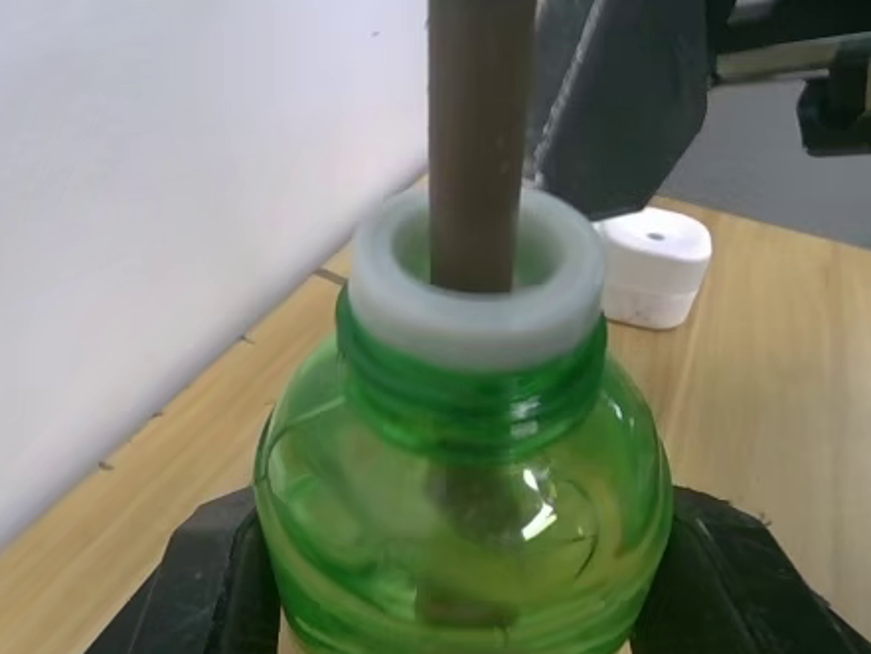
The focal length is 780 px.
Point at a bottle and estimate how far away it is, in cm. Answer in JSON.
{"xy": [463, 542], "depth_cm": 6.8}
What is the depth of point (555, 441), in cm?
6.7
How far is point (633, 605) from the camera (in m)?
0.08
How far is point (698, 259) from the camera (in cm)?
34.1
